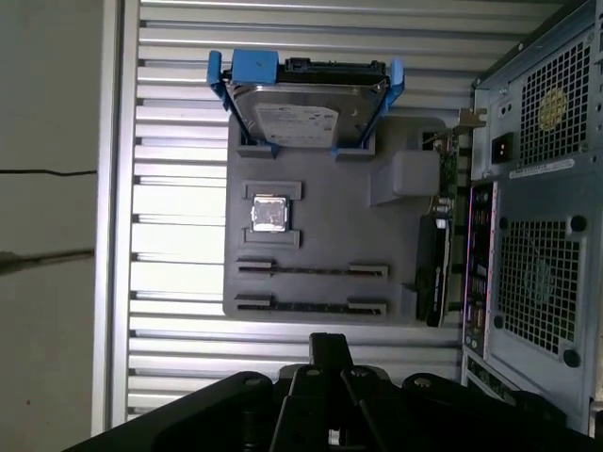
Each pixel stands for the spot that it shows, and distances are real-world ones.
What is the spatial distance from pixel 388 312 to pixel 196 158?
0.247m

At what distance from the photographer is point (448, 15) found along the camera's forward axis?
1.228 ft

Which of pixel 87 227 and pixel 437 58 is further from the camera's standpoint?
pixel 87 227

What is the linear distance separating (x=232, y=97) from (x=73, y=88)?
3.931 ft

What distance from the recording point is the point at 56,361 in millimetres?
1168

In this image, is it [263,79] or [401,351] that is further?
[401,351]

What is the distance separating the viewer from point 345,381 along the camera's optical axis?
11.0cm

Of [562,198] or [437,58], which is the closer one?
[562,198]

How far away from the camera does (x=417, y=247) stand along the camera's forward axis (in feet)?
1.123

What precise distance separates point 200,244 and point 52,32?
4.026 feet

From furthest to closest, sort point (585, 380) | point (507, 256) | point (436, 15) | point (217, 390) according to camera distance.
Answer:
1. point (436, 15)
2. point (507, 256)
3. point (585, 380)
4. point (217, 390)

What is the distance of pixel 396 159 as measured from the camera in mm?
236

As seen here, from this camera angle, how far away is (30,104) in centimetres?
116.6

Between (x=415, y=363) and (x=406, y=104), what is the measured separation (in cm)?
26.4

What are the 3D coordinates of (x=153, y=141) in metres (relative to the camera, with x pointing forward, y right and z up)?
(0.377, -0.152, 0.090)

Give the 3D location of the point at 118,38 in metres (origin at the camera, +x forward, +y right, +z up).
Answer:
(0.375, -0.188, 0.196)

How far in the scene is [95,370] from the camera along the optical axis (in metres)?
0.377

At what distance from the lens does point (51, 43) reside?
1.166 meters

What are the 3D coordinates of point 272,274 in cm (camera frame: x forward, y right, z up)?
(36.4, -2.9, -4.3)

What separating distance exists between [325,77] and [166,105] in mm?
220

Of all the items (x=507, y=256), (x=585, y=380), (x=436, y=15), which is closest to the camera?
(x=585, y=380)

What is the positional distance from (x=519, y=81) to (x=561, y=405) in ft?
0.828

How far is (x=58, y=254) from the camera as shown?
1.161 m
